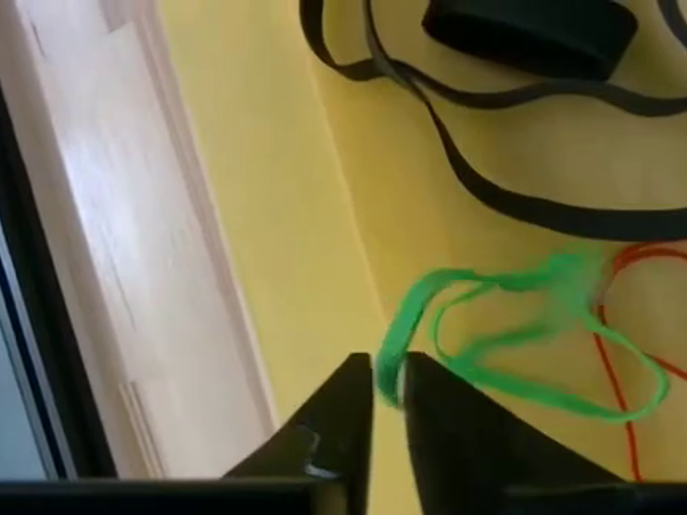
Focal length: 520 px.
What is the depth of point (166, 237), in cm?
20.5
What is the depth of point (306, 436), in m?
0.07
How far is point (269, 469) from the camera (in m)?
0.06
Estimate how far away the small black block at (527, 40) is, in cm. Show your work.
Actual size ≈ 5.2 cm
Opposite edges: (436, 40), (630, 40)
Size in the image = 630 − 436 = 194 px
Distance = focal length × actual size / size in the image = 520 × 5.2 / 194 = 13.9 cm
